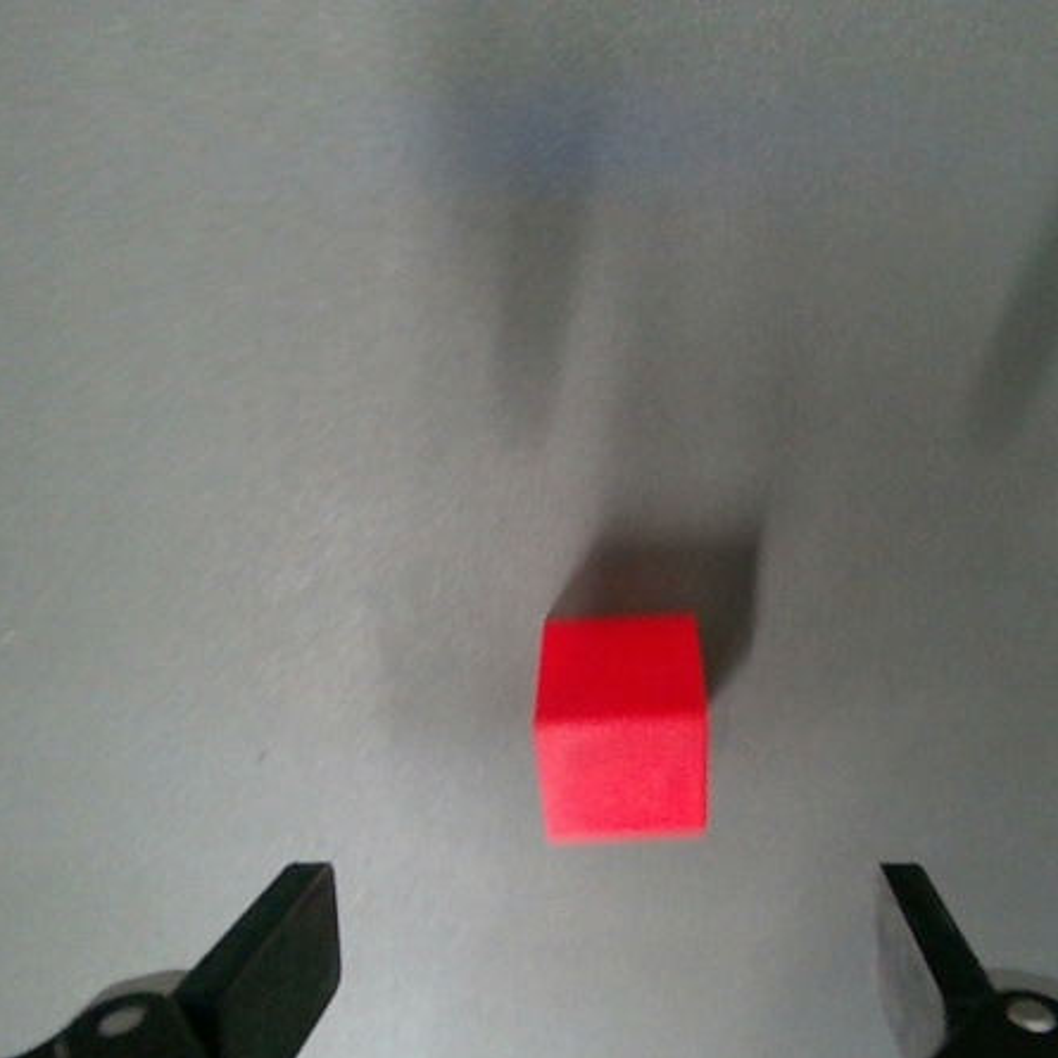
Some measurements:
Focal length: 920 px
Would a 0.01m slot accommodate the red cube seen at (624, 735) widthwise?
No
